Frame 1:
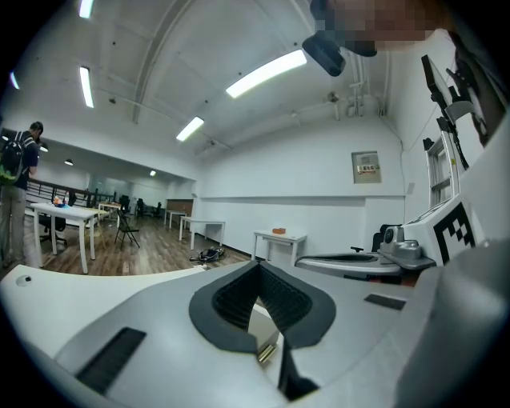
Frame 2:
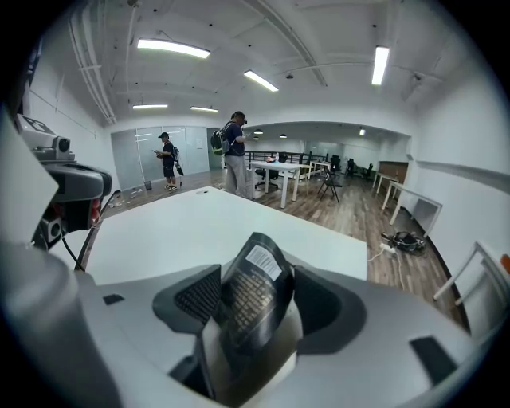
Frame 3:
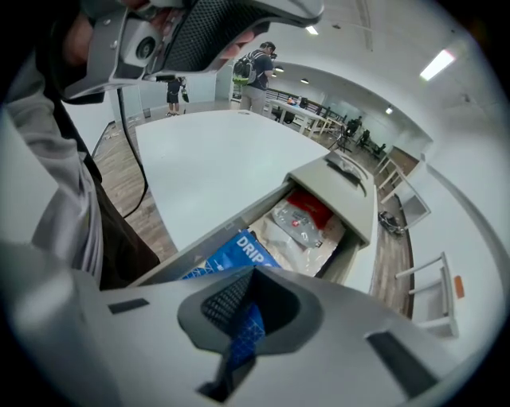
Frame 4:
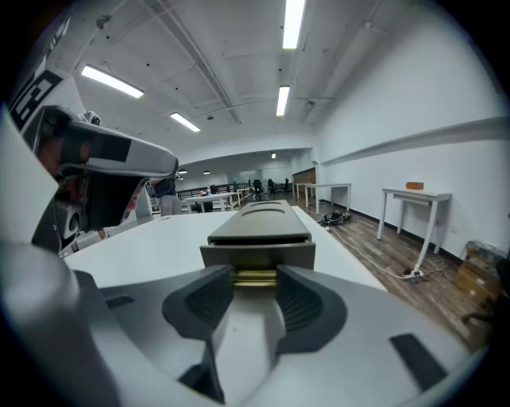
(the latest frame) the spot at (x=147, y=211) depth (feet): 15.5
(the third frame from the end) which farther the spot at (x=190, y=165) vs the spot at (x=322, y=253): spot at (x=190, y=165)
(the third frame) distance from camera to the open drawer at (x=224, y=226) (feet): 0.3
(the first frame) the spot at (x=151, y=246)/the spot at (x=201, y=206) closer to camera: spot at (x=151, y=246)
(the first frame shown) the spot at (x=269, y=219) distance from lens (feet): 8.3
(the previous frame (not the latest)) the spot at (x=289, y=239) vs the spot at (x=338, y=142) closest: spot at (x=289, y=239)
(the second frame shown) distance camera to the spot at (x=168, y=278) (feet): 0.6
